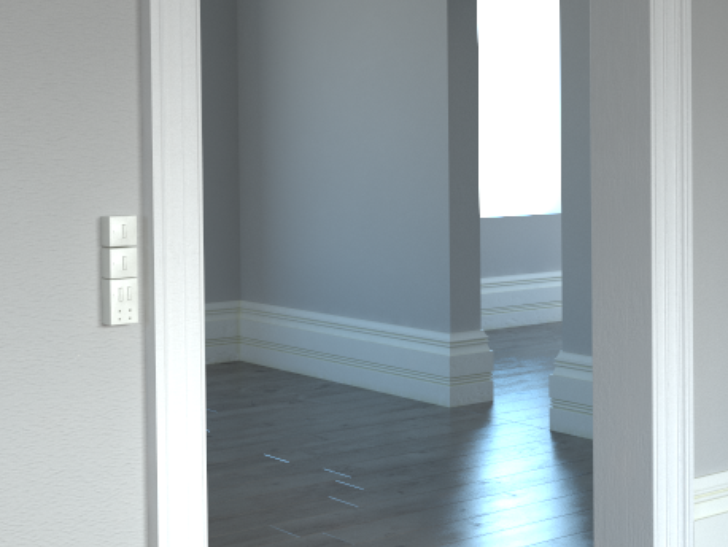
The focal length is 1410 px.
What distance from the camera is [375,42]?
23.9 feet

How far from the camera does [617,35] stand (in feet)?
12.6

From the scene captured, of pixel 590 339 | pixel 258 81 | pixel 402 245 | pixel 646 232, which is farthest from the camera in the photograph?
pixel 258 81

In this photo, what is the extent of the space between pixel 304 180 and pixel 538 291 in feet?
8.63

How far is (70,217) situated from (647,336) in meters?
1.72

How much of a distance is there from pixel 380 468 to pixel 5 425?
121 inches

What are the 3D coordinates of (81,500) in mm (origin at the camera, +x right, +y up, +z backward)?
(-561, -449, -2866)

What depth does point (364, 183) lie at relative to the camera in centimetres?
744

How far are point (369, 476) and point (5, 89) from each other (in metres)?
3.16

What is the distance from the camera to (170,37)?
288 centimetres

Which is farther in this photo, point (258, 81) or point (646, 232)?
point (258, 81)

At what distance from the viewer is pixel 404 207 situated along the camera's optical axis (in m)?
7.18

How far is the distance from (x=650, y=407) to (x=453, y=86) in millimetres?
3297

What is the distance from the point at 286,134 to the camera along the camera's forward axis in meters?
8.01

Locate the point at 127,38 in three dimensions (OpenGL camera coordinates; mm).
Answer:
(-479, 476, -2847)

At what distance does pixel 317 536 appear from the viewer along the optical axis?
15.6 feet

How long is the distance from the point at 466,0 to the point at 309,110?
4.33 ft

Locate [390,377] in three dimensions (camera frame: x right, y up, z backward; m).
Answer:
(0.14, -0.53, -7.30)

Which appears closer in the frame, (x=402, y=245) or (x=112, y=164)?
(x=112, y=164)

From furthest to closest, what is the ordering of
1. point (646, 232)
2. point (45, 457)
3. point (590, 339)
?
point (590, 339) > point (646, 232) > point (45, 457)

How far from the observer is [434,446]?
6.08m

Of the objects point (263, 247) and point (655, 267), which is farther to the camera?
point (263, 247)

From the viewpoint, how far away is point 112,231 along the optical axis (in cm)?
282
